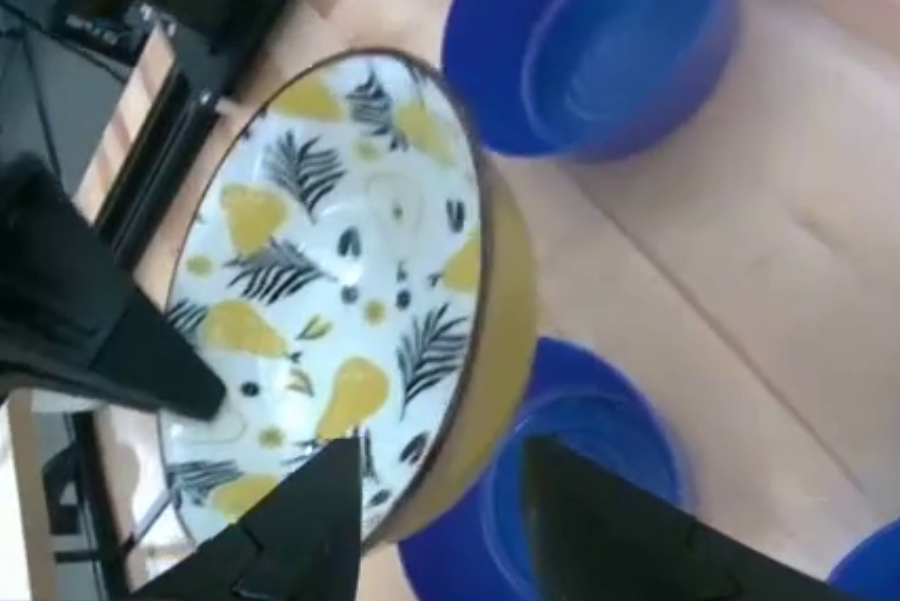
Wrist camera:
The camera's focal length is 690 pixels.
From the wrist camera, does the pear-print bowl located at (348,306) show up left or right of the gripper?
left
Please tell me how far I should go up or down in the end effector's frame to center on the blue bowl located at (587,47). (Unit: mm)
up: 79 mm
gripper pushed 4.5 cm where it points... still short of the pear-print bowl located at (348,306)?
yes
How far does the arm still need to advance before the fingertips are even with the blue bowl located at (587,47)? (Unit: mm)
229 mm
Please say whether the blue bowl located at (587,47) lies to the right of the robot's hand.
yes
